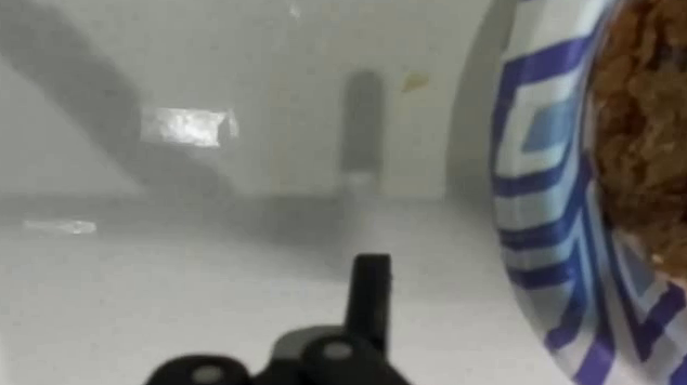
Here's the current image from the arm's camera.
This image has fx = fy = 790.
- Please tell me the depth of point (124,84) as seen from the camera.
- 165 mm
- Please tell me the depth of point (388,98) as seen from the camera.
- 166 mm
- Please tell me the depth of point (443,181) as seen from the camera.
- 173 mm
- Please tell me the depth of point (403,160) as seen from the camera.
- 171 mm
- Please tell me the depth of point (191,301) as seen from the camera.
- 182 mm
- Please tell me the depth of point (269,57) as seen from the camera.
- 163 mm
